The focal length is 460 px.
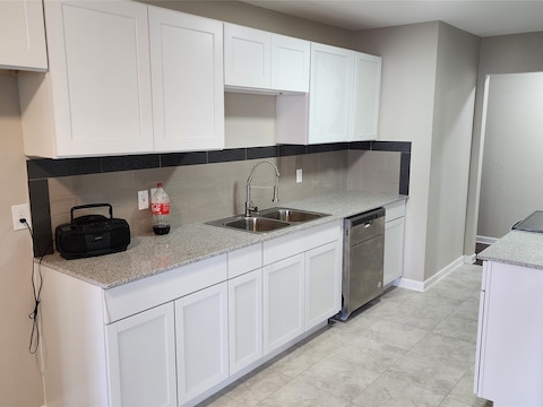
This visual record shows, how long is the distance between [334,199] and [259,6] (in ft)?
5.61

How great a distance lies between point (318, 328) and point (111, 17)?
2.52 meters

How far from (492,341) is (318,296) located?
1230 millimetres

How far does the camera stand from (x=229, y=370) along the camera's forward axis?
2.67 m

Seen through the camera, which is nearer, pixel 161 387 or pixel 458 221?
pixel 161 387

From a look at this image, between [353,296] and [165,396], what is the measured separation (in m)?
1.79

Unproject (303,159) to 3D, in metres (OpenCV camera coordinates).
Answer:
(0.28, -0.38, 4.07)

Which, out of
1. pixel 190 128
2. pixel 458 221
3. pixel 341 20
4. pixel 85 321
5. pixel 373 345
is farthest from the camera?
pixel 458 221

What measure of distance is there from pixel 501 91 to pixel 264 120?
11.7 feet

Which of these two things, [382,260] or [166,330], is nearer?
[166,330]

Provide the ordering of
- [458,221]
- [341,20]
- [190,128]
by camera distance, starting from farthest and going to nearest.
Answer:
[458,221]
[341,20]
[190,128]

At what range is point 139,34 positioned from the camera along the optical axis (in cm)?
227

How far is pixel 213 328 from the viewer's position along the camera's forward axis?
2.52 m

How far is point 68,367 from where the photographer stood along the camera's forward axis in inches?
88.8

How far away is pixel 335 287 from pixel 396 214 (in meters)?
1.10

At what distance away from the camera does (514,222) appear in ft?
18.8

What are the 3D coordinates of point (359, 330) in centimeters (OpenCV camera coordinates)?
(67, 97, 353)

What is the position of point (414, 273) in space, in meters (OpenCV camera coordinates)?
(1.36, 0.66, 4.40)

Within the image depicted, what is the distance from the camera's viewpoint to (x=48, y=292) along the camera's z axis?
2285 mm

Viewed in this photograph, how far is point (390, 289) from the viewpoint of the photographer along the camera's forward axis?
4.41 m

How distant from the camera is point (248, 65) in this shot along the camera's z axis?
289 cm

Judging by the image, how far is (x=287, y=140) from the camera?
3.62m

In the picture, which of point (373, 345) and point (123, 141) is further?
point (373, 345)
